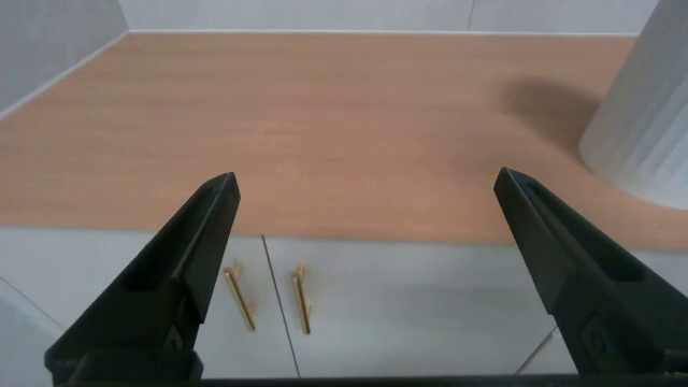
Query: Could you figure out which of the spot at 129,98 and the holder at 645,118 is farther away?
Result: The spot at 129,98.
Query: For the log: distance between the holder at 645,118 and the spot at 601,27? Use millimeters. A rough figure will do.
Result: 554 mm.
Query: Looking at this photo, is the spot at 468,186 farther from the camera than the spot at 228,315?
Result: No.
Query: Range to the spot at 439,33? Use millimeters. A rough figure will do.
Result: 760 mm.
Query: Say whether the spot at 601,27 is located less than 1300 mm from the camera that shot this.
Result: Yes.
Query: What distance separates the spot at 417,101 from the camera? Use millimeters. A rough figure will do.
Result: 543 mm.
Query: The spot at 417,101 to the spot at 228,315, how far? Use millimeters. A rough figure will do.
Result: 433 mm.
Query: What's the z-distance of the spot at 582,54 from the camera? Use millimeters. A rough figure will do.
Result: 683 mm.
